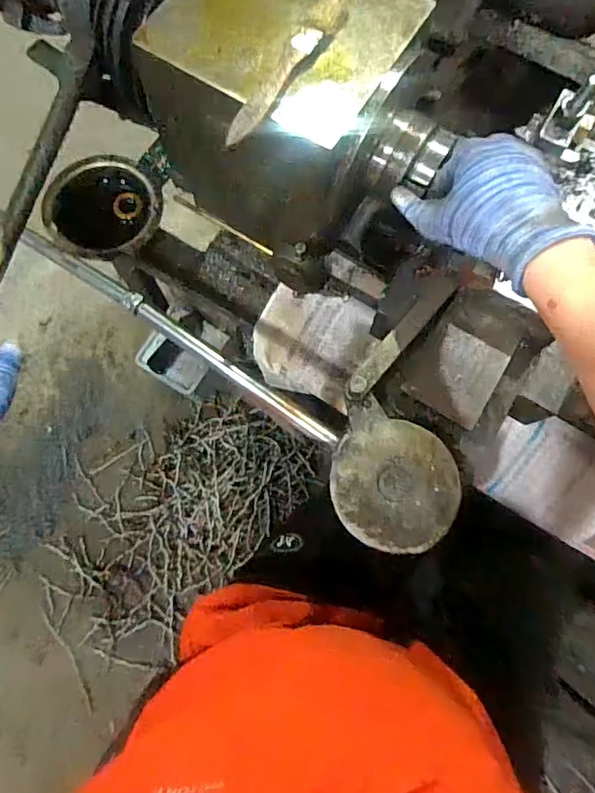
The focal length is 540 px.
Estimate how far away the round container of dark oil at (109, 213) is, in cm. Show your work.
Edge pixels: (40, 207), (163, 207)
Physical span ≈ 14.6 cm
Span in pixels = 163 - 40 = 123 px
Distance from the camera = focal length × physical span / span in pixels = 540 × 14.6 / 123 = 64.1 cm
